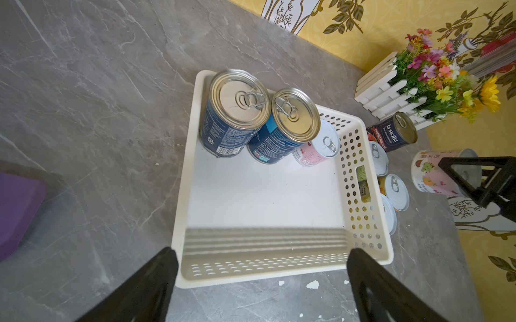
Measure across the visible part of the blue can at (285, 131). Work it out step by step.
True size ≈ 12.5 cm
Opposite edges: (269, 163), (306, 95)
Apparent size = sqrt((306 - 269)^2 + (163 - 95)^2) = 77 px
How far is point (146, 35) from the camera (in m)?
0.333
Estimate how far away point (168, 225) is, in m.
0.257
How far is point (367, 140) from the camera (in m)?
0.372
